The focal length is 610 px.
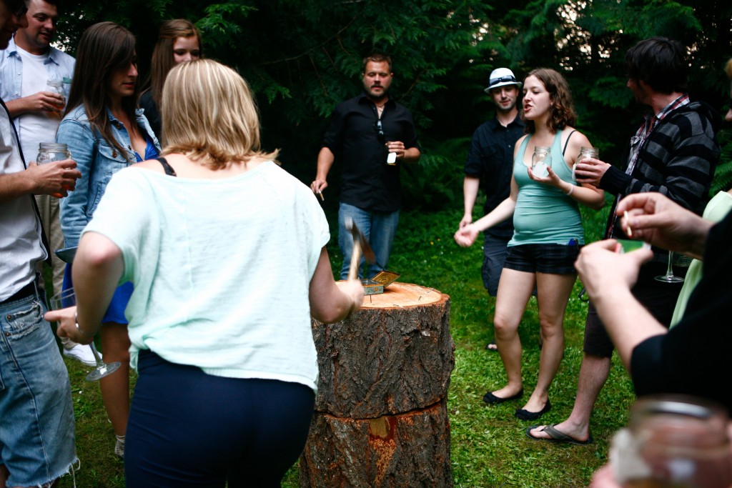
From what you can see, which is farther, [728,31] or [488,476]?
[728,31]

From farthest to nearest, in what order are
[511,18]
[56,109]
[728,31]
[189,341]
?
[511,18] → [728,31] → [56,109] → [189,341]

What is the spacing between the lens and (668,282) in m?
3.08

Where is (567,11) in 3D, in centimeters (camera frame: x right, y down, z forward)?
(291, -336, 886)

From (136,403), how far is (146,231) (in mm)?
503

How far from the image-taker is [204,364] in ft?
5.53

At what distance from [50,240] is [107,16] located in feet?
7.43

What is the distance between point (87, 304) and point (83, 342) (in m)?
0.30

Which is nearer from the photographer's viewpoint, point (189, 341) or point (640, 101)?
point (189, 341)

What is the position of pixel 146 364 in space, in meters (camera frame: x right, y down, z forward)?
(-0.62, 0.34, 1.75)

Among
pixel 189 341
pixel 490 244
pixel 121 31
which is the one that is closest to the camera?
pixel 189 341

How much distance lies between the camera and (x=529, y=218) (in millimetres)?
4062

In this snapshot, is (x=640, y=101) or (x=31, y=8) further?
(x=31, y=8)

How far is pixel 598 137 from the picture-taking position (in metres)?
9.14

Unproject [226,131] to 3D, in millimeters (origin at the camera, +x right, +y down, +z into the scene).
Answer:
(-426, -344, 1873)

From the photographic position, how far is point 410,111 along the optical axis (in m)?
7.75

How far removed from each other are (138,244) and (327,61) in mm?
5569

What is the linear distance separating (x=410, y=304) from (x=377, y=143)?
9.86 ft

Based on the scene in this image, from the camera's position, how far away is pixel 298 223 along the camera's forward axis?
189 cm

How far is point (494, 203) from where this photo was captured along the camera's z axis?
547 cm

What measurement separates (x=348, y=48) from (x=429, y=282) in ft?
9.18

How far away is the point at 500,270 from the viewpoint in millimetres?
5250

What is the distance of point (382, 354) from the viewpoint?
3143mm
